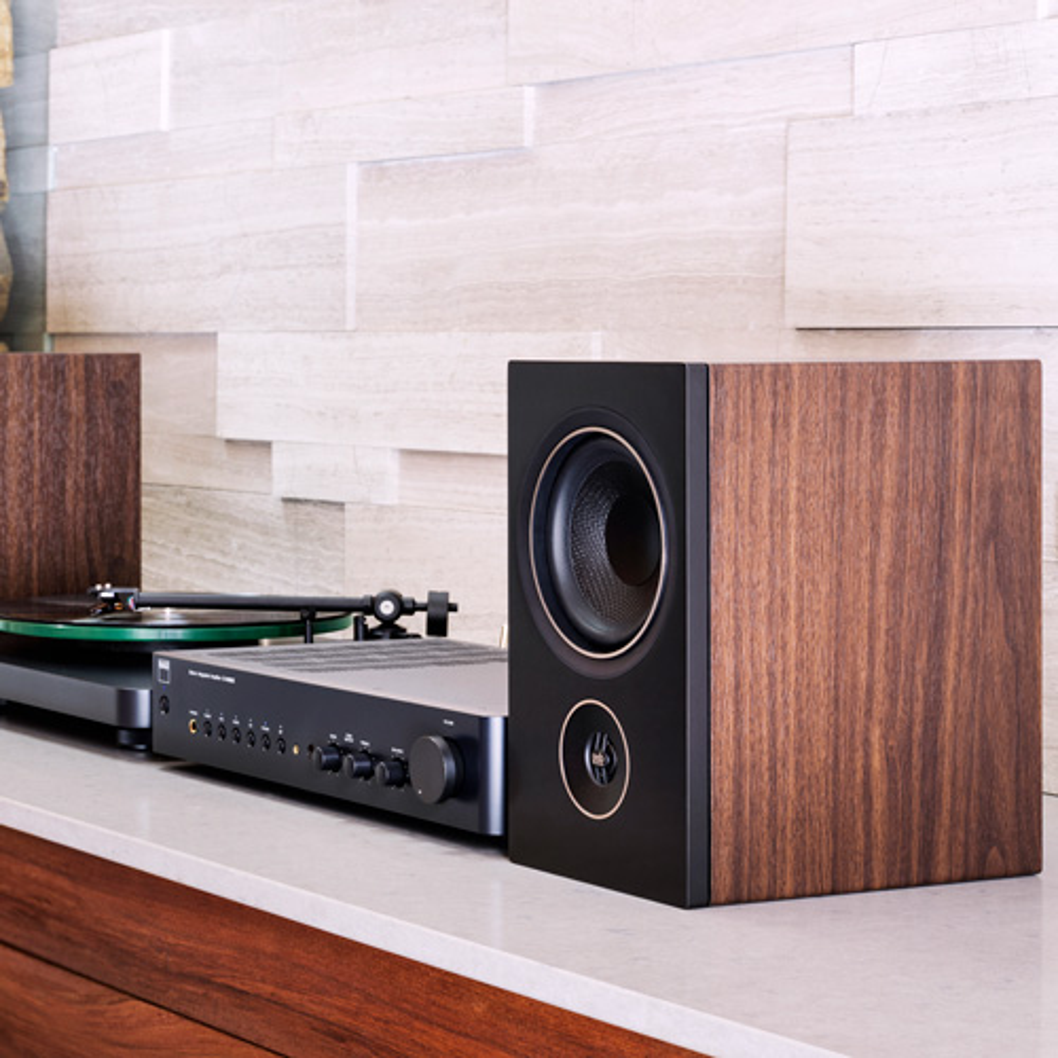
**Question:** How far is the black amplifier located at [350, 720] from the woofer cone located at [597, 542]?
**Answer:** Around 0.25 m.

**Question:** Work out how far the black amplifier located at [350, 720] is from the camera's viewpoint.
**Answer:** Around 2.01 m.

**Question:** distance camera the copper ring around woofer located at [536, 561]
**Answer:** Around 1.86 m.

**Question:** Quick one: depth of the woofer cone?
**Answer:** Around 1.86 m.

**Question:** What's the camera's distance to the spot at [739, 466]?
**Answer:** Around 1.77 m.

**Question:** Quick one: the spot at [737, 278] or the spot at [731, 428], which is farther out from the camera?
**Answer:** The spot at [737, 278].

